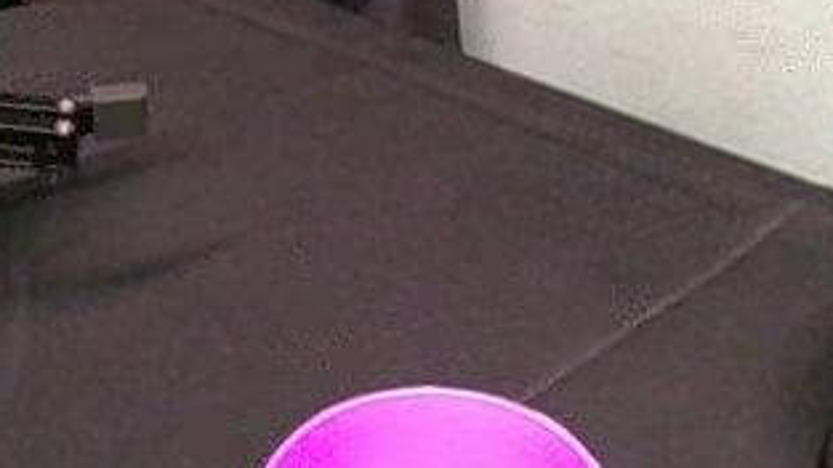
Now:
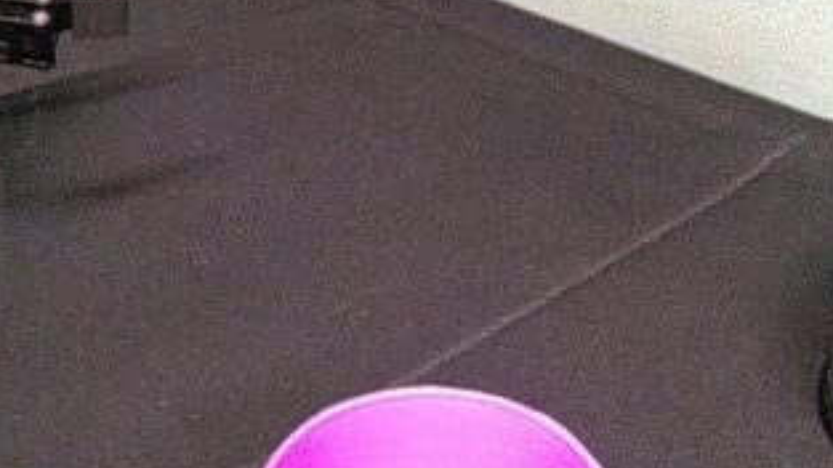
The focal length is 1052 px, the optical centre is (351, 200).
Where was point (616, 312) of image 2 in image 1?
[622, 390]
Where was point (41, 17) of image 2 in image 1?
[64, 125]
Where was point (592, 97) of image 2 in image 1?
[593, 166]
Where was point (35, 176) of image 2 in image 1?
[57, 262]
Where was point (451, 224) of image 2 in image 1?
[460, 303]
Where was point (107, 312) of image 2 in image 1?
[132, 401]
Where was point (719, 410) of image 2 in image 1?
out of view
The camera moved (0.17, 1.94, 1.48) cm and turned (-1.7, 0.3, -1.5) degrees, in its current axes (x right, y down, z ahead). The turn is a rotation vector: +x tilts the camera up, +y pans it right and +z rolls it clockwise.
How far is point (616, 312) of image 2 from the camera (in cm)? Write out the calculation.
Match in image 1: (622, 390)
Lens distortion: small
Corrected for the turn = (622, 390) rotated by (1.7, -0.3, 1.5) degrees = (610, 365)
Shift in y = 365 - 312 = 53 px
Pixels from centre = 365 - 200 = 165 px
Depth = (focal length * move down - pixels from centre * move ahead) / shift = (1052 * 1.94 - 165 * 1.48) / 53 = (2040.88 - 244.2) / 53 = 1796.68 / 53 = 33.9 cm
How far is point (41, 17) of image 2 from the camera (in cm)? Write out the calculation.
Match in image 1: (64, 125)
Lens distortion: small
Corrected for the turn = (64, 125) rotated by (1.7, -0.3, 1.5) degrees = (60, 86)
Shift in y = 86 - 17 = 69 px
Pixels from centre = 86 - 200 = -114 px
Depth = (focal length * move down - pixels from centre * move ahead) / shift = (1052 * 1.94 - (-114) * 1.48) / 69 = (2040.88 - (-168.72)) / 69 = 2209.6 / 69 = 32.0 cm
